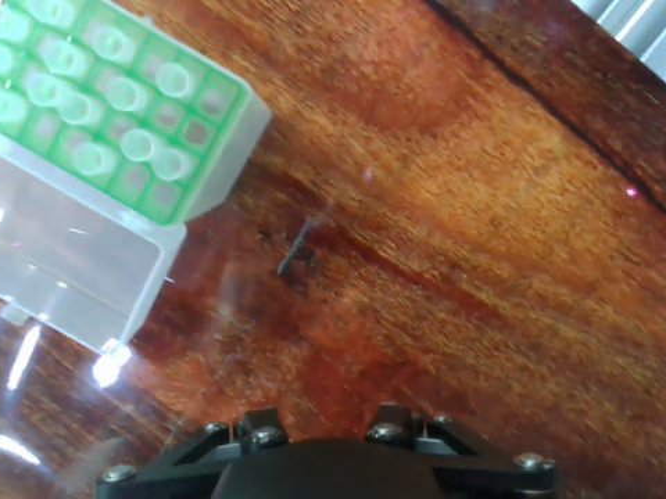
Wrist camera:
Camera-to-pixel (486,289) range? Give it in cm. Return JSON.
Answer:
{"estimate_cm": 45.3}
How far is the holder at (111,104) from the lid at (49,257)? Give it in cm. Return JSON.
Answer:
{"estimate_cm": 14.2}
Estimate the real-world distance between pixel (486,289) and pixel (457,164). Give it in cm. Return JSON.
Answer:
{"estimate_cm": 9.3}
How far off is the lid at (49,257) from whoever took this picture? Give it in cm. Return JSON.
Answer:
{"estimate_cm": 40.1}
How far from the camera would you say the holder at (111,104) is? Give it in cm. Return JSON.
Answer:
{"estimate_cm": 30.6}
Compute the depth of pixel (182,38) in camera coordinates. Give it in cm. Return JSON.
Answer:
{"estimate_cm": 43.7}
